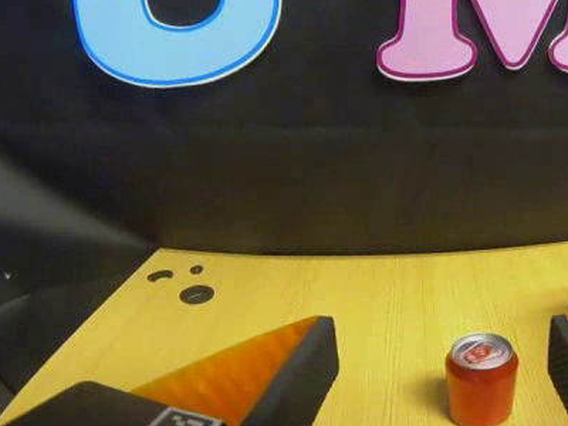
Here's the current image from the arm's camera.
Determine whether the spot at pixel x=439, y=399 or the spot at pixel x=107, y=331 is closer to the camera.
The spot at pixel x=439, y=399 is in front.
what depth is the spot at pixel x=134, y=206 at
Report lengths in centimetres.
That's 72.0 cm.
how far away is the spot at pixel x=119, y=313 from the camera in this shot
Report lengths in centimetres.
Its depth is about 64.8 cm.
Let me check the distance from the spot at pixel x=119, y=313 to the spot at pixel x=375, y=276. Report lengths in centimetres.
roughly 39.3 cm
Distance of the spot at pixel x=375, y=276 from the lens in centimetres?
About 66.0 cm from the camera.
i need the depth for the spot at pixel x=344, y=104
Report lengths in centimetres.
The depth is 54.0 cm.
How far away does the spot at pixel x=467, y=225 sit from the point where this was shot in centimetres?
That's 61.7 cm.
